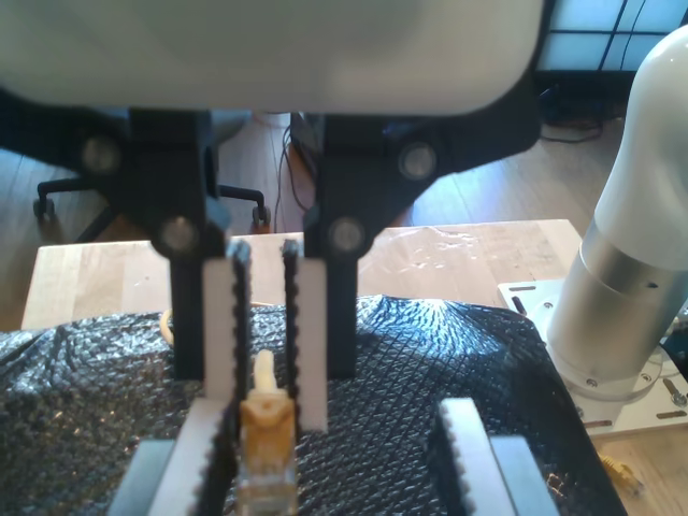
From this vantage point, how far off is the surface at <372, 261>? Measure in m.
0.704
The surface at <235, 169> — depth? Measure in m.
1.972
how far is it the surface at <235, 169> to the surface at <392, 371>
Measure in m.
1.564
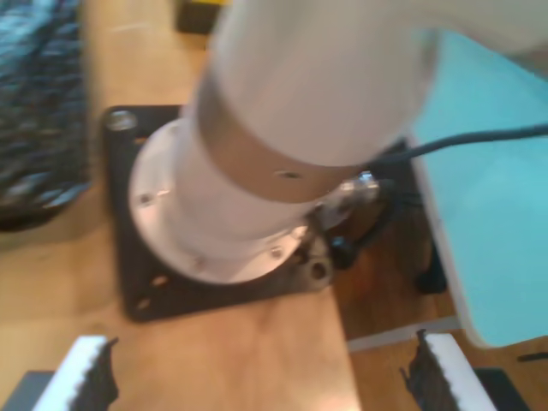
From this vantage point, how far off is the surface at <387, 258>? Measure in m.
1.324
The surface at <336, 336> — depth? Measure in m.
0.364
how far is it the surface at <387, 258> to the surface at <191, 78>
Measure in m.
1.016
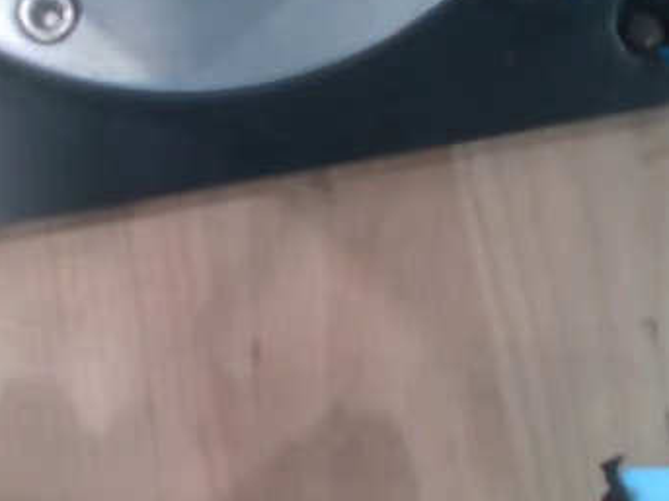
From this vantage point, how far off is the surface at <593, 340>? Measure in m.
0.182
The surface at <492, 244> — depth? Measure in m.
0.182
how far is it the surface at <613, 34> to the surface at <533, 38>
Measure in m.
0.013
